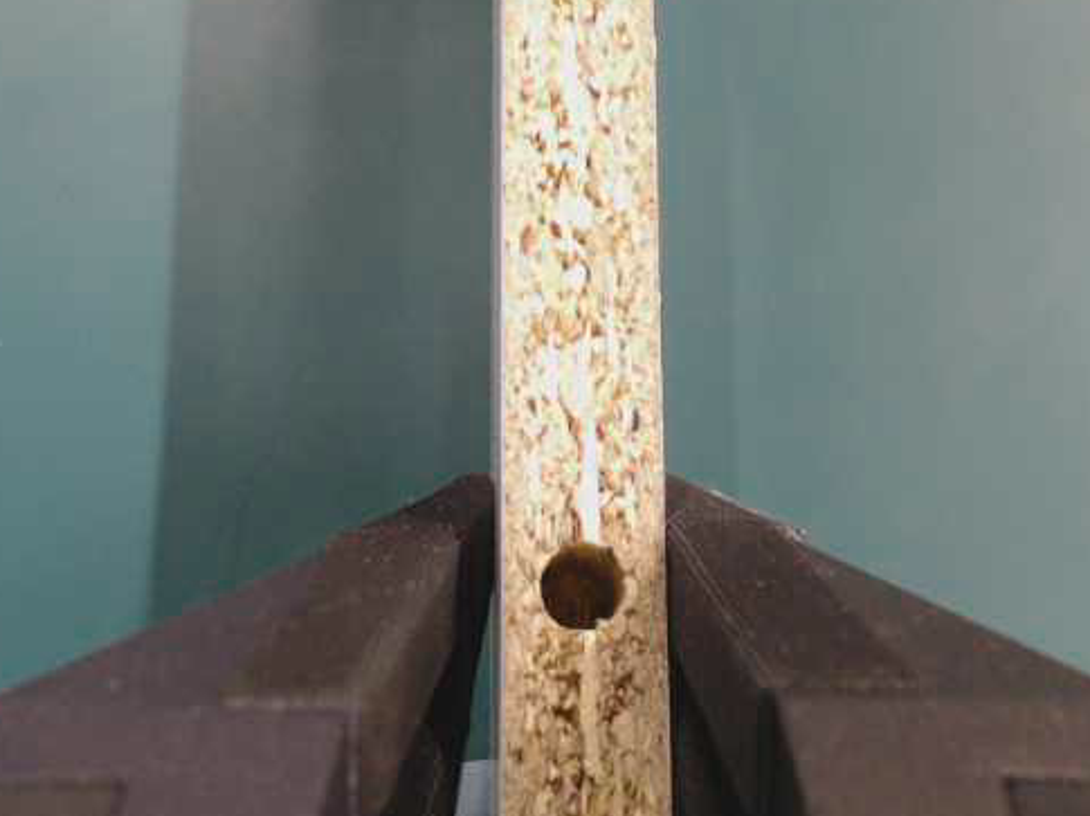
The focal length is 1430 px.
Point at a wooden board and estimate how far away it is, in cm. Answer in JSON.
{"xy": [583, 273], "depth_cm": 13.4}
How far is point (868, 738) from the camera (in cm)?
8.1
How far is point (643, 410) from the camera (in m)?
0.141
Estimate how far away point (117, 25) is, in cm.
19.2
